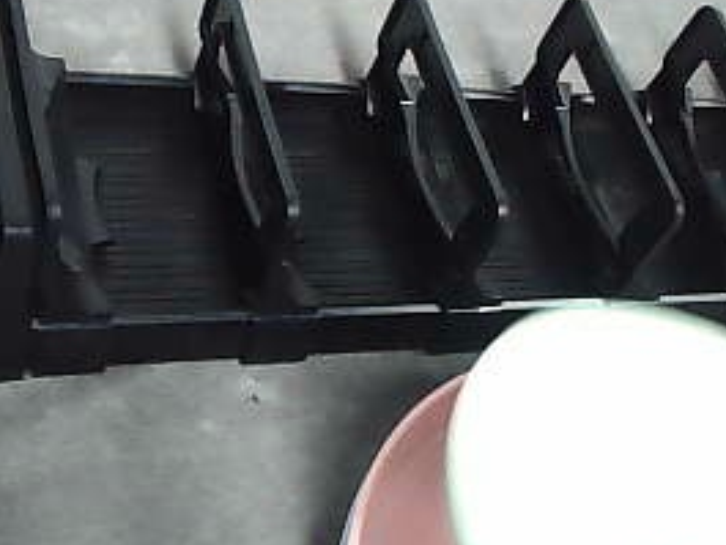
Query: How far does the camera sit from the black rack seen at column 472, row 190, in cm? No need to be exact. Spell it out.
Result: Forty-one centimetres
Query: how far away is point column 669, row 26 from the camera in this shot
Measure in cm. No need to be exact. Spell it out.
Result: Sixty-two centimetres
Query: Depth-wise, point column 634, row 78 or point column 204, row 179: which comes first?
Result: Point column 204, row 179
Query: Which sits further from the lens, point column 678, row 445 or point column 423, row 31?
Result: Point column 423, row 31
Query: What is the true 3D distance from point column 604, row 80 to the black rack seen at column 472, row 190, in cm? No need to be exact. Spell it out.
Result: Nine centimetres
Query: What's the depth of point column 604, row 80 in this frame, in cm? No need to be exact. Spell it out.
Result: Forty-six centimetres
Query: How long would a straight line from point column 678, row 445 to point column 669, row 26 be, in cm? No need to be exact. Spell it out.
Result: Thirty-one centimetres
Query: For this image, determine the depth of point column 330, row 376. Measure in cm. No need to be exact. Spell it out.
Result: Forty-three centimetres
